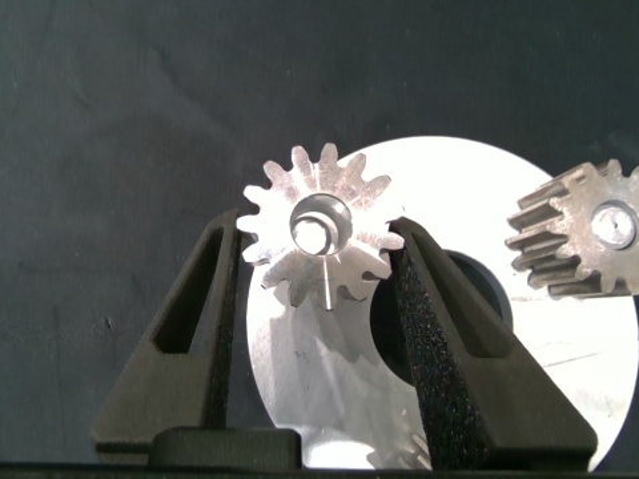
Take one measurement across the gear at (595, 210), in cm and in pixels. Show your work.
True size: about 4.1 cm
Edges: (592, 165), (601, 295)
Apparent size = sqrt((601 - 592)^2 + (295 - 165)^2) = 130 px
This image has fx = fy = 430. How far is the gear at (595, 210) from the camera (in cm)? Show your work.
Distance from the camera = focal length * true size / apparent size = 430 * 4.1 / 130 = 13.6 cm
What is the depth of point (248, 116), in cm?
17.7
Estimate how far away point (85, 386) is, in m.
0.16
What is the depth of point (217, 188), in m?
0.17
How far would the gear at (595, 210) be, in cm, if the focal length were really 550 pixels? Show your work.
Distance from the camera = focal length * true size / apparent size = 550 * 4.1 / 130 = 17.3 cm
